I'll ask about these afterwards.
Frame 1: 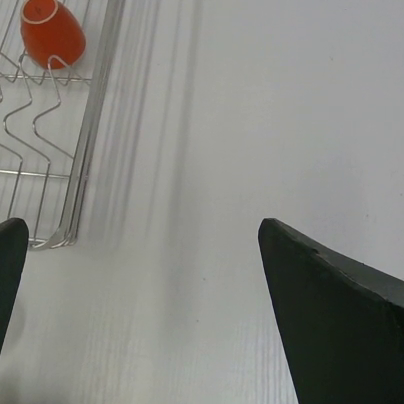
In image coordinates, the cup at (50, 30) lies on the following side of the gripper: left.
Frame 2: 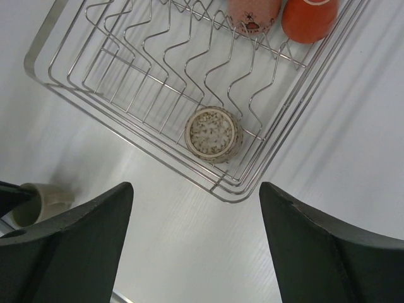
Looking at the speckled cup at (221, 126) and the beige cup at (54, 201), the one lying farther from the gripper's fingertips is the beige cup.
